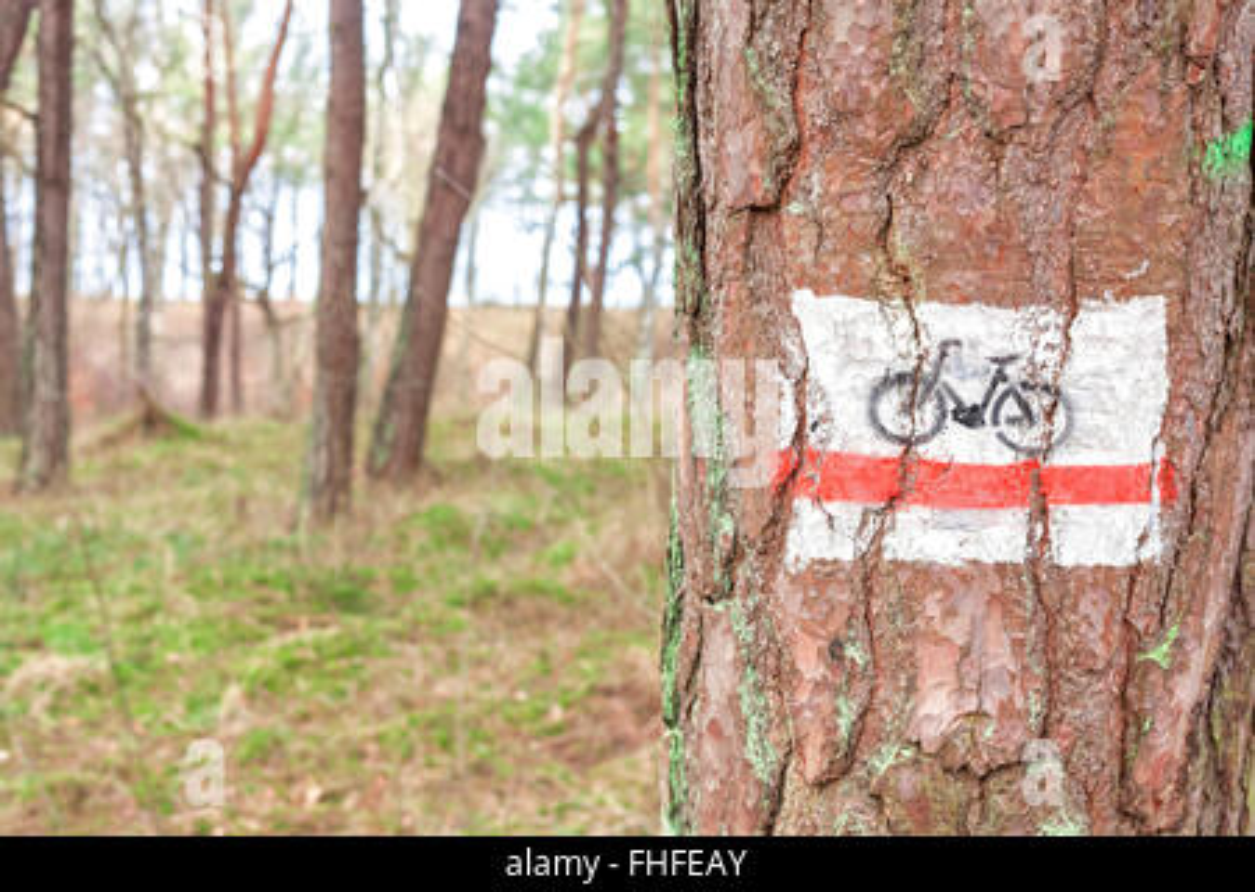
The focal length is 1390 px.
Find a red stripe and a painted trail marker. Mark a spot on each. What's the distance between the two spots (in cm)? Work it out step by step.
Red stripe: pixel (969, 483), depth ≈ 73.8 cm
Painted trail marker: pixel (980, 433), depth ≈ 73.6 cm
Offset in the image plane ≈ 2.7 cm
Depth offset = 73.8 − 73.6 = 0.2 cm
Distance = √(offset in the image plane² + depth offset²) = √(2.7² + 0.2²) = 2.7 cm
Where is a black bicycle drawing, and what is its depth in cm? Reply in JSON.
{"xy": [997, 411], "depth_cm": 73.4}
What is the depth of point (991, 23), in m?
0.706
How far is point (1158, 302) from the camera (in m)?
0.725
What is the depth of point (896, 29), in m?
0.715
